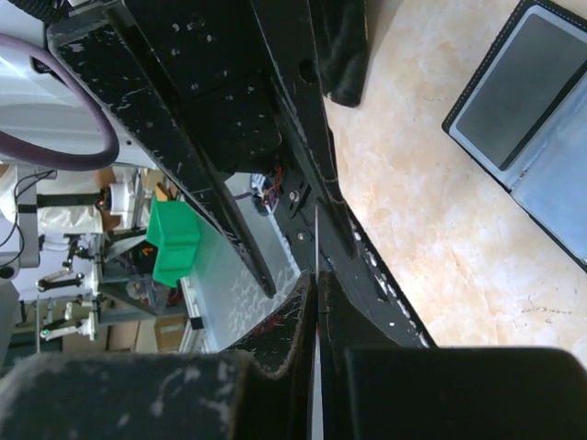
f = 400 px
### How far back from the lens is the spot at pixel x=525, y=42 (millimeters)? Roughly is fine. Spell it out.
two hundred thirty-seven millimetres

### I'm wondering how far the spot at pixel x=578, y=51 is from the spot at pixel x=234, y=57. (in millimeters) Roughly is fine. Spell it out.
one hundred ninety-five millimetres

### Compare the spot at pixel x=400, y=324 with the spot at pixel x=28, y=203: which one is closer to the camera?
the spot at pixel x=400, y=324

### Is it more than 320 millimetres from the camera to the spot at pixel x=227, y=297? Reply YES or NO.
YES

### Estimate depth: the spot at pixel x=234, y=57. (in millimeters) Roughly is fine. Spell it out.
one hundred sixty-two millimetres

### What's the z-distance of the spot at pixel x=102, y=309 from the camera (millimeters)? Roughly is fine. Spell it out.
three thousand five hundred forty millimetres

